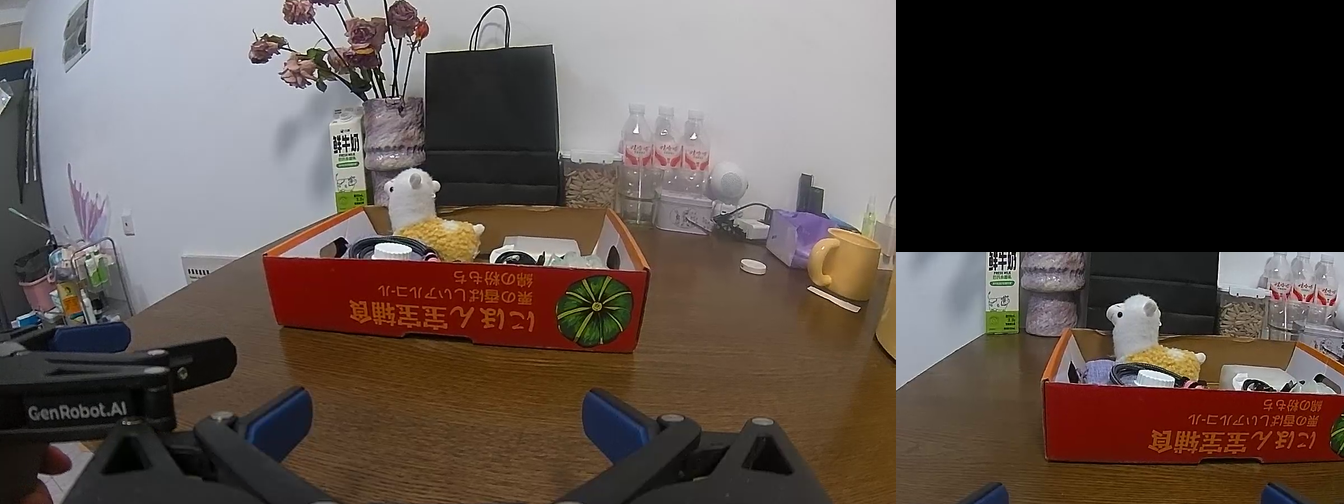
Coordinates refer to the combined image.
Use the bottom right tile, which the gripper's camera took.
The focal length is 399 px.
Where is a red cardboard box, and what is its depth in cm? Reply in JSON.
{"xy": [1213, 425], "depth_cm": 32.7}
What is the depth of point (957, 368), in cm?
56.8
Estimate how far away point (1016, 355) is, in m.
0.658
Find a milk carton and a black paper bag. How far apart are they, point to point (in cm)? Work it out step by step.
Milk carton: pixel (1003, 281), depth ≈ 78.1 cm
Black paper bag: pixel (1158, 254), depth ≈ 75.4 cm
Gap across the image ≈ 32.2 cm
Depth gap = 78.1 - 75.4 = 2.7 cm
Distance = sqrt(gap across the image^2 + depth gap^2) = sqrt(32.2^2 + 2.7^2) = 32.3 cm
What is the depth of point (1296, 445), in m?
0.342
